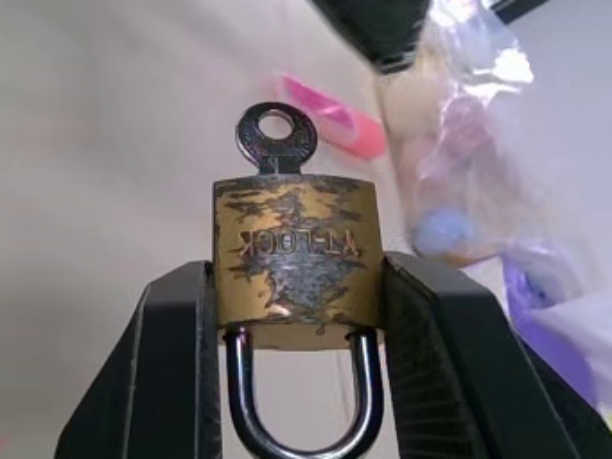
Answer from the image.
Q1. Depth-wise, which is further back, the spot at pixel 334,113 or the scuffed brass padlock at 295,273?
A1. The spot at pixel 334,113.

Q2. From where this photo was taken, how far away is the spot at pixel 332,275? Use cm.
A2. Roughly 9.7 cm.

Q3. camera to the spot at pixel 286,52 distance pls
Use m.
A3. The camera is 0.491 m from the spot at pixel 286,52.

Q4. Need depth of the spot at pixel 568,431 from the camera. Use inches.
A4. Close to 2.6 in.

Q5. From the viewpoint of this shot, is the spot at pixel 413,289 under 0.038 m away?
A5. No.

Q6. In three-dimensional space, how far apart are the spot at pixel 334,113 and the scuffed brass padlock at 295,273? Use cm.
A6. They're about 39.2 cm apart.

